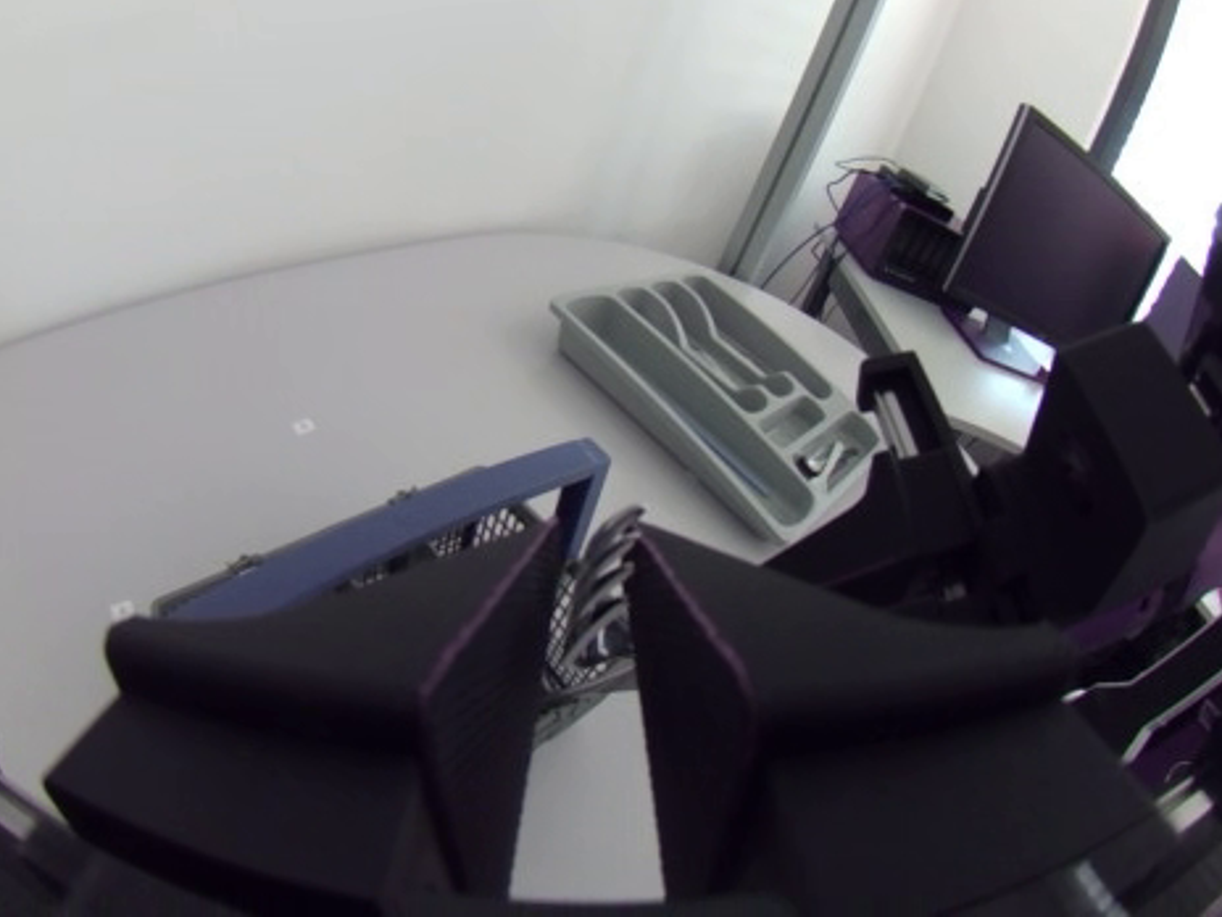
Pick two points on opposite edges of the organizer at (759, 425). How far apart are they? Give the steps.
Physical size ≈ 35.4 cm
Edges: (610, 287), (836, 497)
Apparent size = √((836 - 610)² + (497 - 287)²) = 309 px
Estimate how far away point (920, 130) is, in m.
1.772
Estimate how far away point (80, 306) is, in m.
0.482
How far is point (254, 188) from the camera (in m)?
0.575
